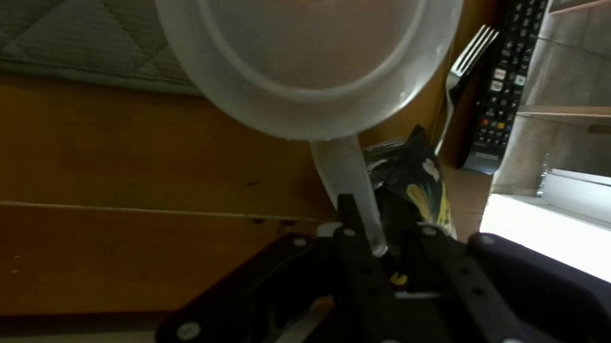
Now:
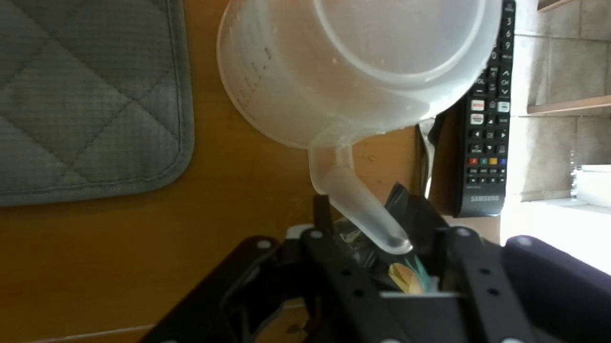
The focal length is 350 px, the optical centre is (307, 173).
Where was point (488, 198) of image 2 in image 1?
[489, 157]
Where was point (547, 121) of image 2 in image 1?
[532, 122]
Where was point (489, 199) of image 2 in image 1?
[490, 158]
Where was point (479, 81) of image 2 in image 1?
[505, 53]
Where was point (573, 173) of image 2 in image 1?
[543, 175]
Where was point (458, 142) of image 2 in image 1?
[476, 103]
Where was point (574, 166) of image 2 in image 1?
[546, 168]
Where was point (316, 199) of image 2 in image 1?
on the gripper
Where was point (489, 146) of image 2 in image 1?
[500, 112]
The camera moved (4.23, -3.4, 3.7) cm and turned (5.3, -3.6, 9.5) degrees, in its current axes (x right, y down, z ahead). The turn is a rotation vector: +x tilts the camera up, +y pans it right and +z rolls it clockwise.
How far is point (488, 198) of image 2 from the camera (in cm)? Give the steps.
In image 1: (489, 157)
Lens distortion: small
Corrected for the turn = (489, 157) rotated by (-5.3, 3.6, -9.5) degrees = (514, 157)
Disparity in y = 157 - 198 = -41 px
Pixels from centre = 157 - 173 = -16 px
Depth = (focal length * move down - pixels from centre * move ahead) / disparity = (350 * (-3.4) - (-16) * 3.7) / (-41) = (-1190 - (-59.2)) / (-41) = -1130.8 / (-41) = 27.6 cm
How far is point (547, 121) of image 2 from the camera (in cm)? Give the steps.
In image 1: (532, 122)
Lens distortion: small
Corrected for the turn = (532, 122) rotated by (-5.3, 3.6, -9.5) degrees = (551, 114)
Disparity in y = 114 - 121 = -7 px, too small to triangulate
Estimated depth ~ 137.9 cm
